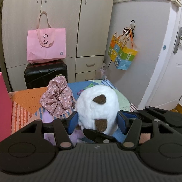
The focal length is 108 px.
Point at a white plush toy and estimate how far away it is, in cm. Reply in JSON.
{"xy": [97, 109], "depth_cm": 14.3}
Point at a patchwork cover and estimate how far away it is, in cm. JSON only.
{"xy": [27, 100], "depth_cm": 27.7}
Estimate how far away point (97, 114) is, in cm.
14.2
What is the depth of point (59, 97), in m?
0.270
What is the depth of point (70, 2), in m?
0.677
